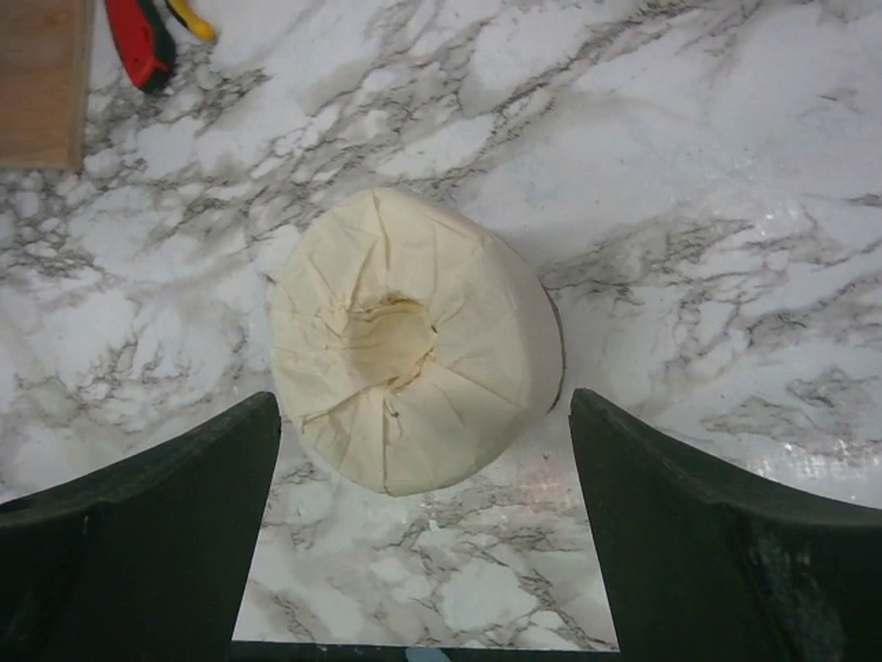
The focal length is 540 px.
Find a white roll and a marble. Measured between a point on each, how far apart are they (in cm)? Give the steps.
White roll: pixel (408, 385), depth ~ 20.7 cm
Marble: pixel (671, 155), depth ~ 27.3 cm
Offset across the image ~ 17.0 cm
Depth offset = 27.3 - 20.7 = 6.6 cm
Total distance = sqrt(offset across the image**2 + depth offset**2) = sqrt(17.0**2 + 6.6**2) = 18.2 cm
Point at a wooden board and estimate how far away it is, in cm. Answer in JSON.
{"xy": [44, 33], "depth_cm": 42.4}
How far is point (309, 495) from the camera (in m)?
0.353
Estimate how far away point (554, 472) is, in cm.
29.6
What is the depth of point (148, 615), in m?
0.085
